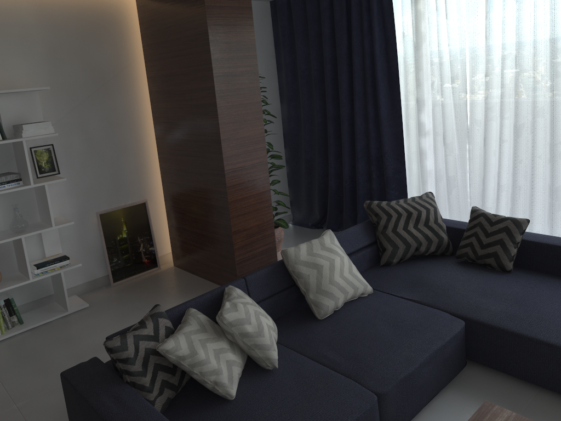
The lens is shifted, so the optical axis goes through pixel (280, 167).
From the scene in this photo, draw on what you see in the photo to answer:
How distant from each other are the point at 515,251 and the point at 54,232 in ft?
11.6

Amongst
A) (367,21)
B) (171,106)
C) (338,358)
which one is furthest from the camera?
(367,21)

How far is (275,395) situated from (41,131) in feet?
8.94

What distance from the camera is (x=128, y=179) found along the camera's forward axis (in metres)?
4.51

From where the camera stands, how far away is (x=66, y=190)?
4.14 metres

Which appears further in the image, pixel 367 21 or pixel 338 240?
pixel 367 21

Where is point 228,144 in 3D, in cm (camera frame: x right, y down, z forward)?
(-41, -18, 382)

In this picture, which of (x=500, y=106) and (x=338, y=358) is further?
(x=500, y=106)

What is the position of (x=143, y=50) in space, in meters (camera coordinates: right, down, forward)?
(-1.24, -1.06, 4.38)

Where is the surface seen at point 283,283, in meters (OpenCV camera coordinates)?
(0.02, 0.71, 2.97)

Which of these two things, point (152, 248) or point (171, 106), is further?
point (152, 248)

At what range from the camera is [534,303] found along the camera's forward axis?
9.03ft

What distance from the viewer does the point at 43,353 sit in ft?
11.1

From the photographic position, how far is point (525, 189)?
12.6 ft

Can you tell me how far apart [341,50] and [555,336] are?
314 cm

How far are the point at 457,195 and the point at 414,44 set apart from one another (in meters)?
1.38

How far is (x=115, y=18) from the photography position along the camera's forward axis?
432 cm

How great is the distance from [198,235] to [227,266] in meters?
0.45

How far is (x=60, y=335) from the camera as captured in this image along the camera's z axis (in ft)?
11.8

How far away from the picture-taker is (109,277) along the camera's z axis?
4.44 m

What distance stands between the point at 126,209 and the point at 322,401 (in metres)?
2.95

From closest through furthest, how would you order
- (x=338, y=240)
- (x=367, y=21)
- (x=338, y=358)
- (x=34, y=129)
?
(x=338, y=358)
(x=338, y=240)
(x=34, y=129)
(x=367, y=21)

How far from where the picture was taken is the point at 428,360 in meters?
2.42
